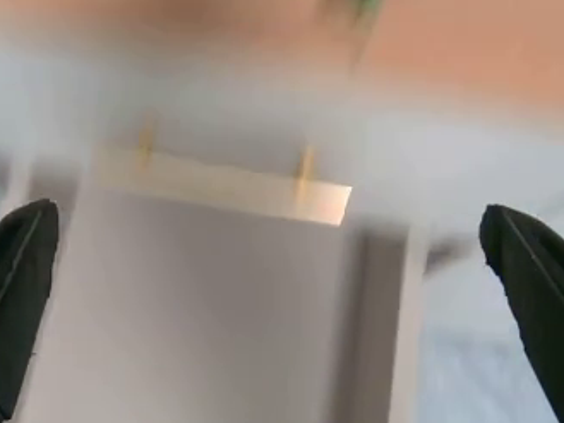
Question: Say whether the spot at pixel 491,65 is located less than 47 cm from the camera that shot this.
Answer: yes

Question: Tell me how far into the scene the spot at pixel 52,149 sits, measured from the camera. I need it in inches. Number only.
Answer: 14.9

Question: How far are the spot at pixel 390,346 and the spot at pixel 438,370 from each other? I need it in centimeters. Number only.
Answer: 50.6

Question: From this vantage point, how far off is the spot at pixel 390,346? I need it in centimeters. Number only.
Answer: 48.0

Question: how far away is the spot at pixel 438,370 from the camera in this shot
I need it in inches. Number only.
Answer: 36.8

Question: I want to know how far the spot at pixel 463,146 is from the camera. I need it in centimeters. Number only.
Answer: 31.5

